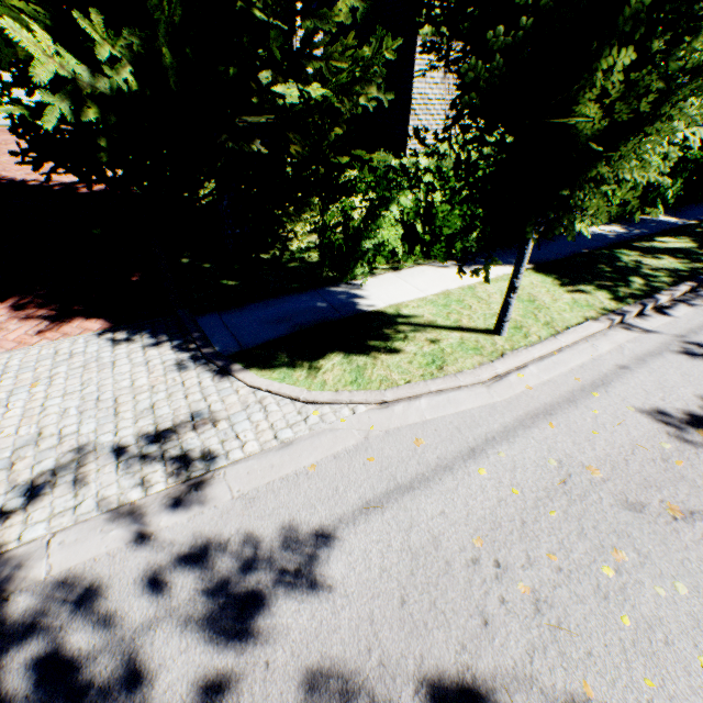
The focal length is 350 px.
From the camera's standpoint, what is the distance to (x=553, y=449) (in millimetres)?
3652

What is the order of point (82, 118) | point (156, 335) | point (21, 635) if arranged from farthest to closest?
point (156, 335)
point (82, 118)
point (21, 635)

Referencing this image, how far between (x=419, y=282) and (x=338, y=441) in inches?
158

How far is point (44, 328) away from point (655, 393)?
8.47m

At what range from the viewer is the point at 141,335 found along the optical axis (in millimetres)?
5203

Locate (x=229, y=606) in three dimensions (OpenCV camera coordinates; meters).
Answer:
(-0.86, 1.79, 2.46)

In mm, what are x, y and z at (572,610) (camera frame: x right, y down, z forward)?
(1563, 1827, 2482)

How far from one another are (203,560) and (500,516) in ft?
8.03

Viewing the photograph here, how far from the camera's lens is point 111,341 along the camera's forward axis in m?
5.08

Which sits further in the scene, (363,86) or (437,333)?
(363,86)

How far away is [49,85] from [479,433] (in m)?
7.86

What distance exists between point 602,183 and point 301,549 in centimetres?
421

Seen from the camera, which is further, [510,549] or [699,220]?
[699,220]

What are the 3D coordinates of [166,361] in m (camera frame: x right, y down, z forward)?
(-2.44, 0.14, 4.64)

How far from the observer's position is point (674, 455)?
3627 mm

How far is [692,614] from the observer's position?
248 cm

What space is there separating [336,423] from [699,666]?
10.3 ft

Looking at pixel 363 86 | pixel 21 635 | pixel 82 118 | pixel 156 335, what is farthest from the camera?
pixel 363 86

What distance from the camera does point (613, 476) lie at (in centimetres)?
341

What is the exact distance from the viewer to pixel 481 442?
12.1ft

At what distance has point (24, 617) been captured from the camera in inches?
93.5

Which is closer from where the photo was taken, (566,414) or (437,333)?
(566,414)

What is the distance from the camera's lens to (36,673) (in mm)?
2148
